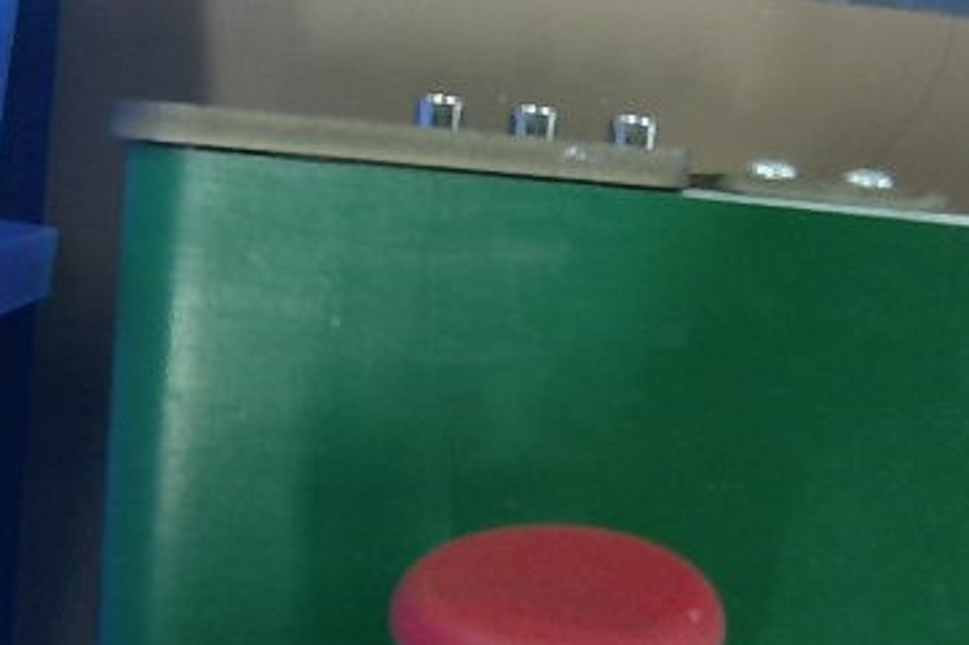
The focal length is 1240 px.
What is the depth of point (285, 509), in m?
0.177
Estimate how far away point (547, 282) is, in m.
0.176
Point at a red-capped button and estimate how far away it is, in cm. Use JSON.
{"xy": [558, 624], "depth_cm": 13.2}
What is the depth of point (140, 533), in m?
0.177
